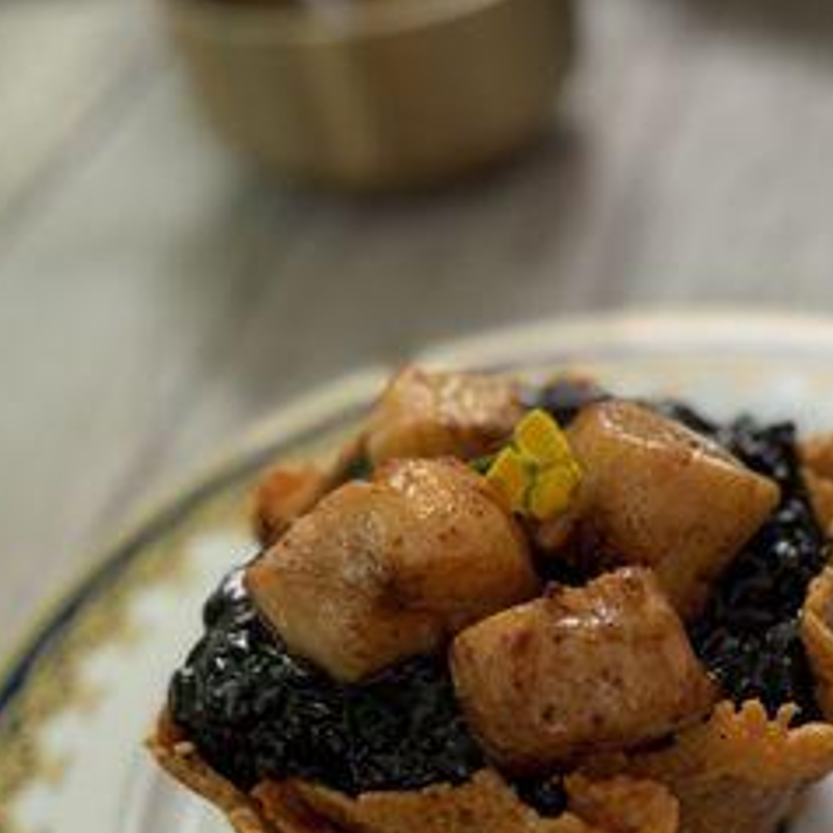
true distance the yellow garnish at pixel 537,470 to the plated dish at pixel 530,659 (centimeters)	3.4
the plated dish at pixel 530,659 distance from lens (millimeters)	345
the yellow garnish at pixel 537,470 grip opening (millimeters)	14
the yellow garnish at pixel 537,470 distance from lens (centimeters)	36.2
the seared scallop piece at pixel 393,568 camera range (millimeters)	352
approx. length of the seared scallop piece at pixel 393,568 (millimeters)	40
